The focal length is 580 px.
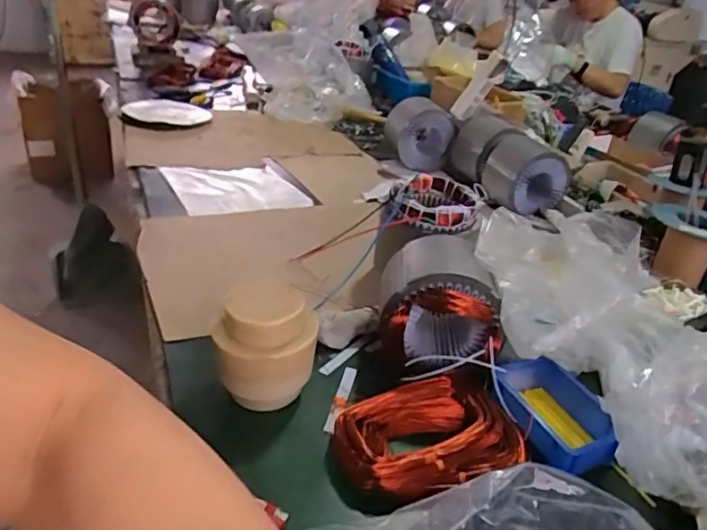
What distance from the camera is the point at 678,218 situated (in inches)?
40.97

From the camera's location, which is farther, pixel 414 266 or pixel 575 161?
pixel 575 161

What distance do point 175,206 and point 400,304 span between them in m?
0.64

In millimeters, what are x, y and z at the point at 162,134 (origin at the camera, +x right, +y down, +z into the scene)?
(-488, -336, 1527)

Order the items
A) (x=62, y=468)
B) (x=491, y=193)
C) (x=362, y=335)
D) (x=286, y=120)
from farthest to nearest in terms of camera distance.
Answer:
(x=286, y=120), (x=491, y=193), (x=362, y=335), (x=62, y=468)

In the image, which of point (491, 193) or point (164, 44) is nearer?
point (491, 193)

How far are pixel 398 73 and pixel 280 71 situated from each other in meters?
0.41

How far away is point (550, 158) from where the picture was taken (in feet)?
4.14

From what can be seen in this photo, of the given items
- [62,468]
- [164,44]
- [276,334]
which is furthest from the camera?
[164,44]

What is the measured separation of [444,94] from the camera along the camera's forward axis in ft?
5.82

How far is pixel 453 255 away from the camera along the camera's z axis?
735 mm

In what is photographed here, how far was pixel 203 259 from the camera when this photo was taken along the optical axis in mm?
1053

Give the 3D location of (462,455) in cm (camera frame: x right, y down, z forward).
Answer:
(11.7, 20.3, 61.1)

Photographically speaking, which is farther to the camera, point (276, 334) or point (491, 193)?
point (491, 193)

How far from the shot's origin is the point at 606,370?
0.74 metres

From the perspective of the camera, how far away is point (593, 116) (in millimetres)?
2051

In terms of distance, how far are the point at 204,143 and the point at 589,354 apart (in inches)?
44.32

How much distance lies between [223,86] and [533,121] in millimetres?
1046

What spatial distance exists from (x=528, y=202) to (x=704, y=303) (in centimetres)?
56.2

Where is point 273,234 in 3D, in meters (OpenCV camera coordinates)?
(-0.155, -0.060, 1.146)

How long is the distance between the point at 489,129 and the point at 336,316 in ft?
2.64

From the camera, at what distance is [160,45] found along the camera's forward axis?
226.6 centimetres

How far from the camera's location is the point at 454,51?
2130 mm
